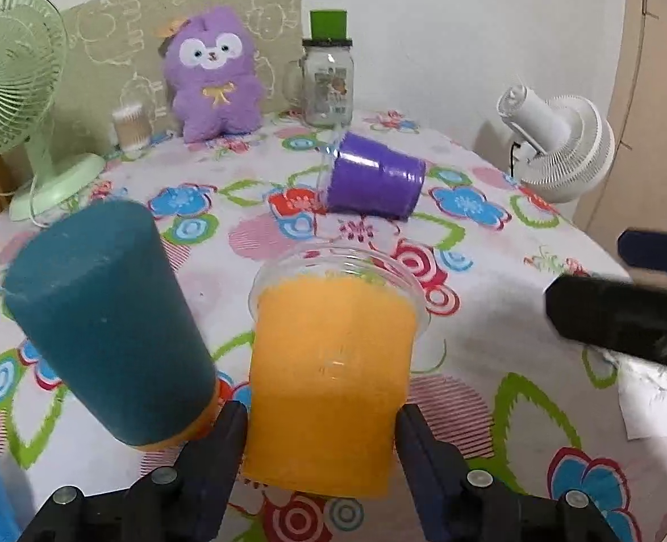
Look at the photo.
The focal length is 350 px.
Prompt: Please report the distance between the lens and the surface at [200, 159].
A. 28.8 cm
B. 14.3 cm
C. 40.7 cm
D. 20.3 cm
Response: C

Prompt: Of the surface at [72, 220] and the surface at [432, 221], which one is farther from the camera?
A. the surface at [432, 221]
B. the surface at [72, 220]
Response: A

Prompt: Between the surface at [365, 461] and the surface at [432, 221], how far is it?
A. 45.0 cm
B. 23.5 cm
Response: B

